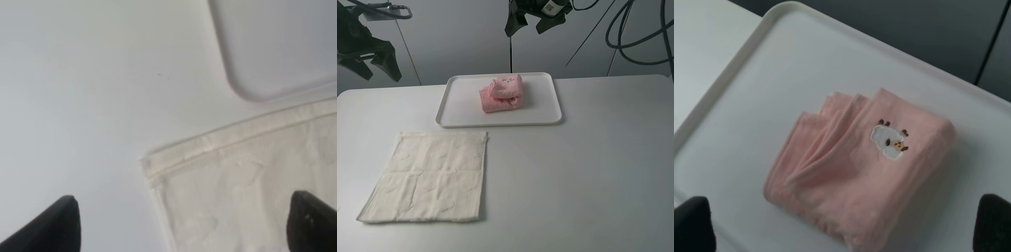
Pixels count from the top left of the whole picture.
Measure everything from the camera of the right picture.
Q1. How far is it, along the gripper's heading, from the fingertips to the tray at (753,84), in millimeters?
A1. around 320 millimeters

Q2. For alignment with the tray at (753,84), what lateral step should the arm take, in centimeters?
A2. left by 9.3 centimeters

